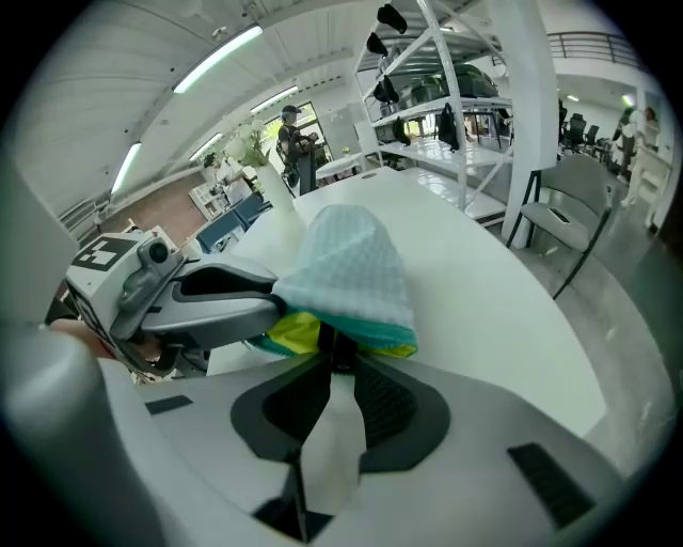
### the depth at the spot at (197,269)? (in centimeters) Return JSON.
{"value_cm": 11.3}

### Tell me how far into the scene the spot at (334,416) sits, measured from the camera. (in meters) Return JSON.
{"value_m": 0.104}

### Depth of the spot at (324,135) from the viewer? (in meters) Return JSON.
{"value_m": 3.921}

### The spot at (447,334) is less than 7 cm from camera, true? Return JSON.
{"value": false}

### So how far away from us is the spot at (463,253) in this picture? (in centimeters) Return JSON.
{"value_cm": 16.9}

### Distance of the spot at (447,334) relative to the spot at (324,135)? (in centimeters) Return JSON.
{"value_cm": 565.9}

